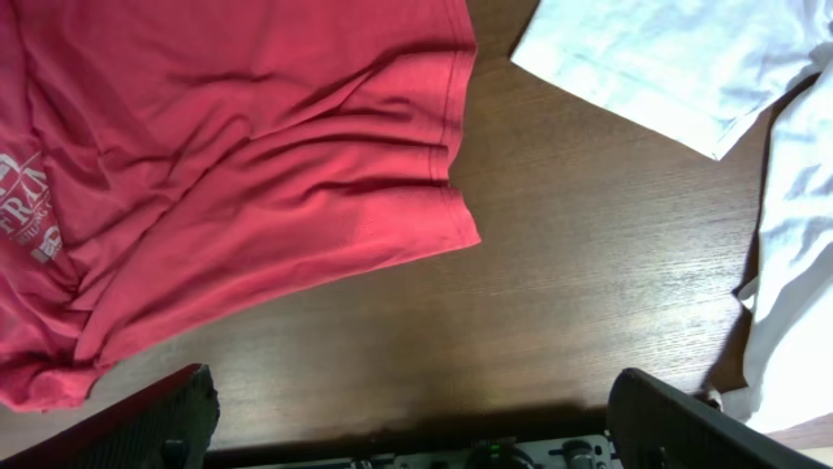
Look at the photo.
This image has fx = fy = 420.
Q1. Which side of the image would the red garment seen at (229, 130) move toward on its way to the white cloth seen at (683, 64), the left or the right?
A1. right

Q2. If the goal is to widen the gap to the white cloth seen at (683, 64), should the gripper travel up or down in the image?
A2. down

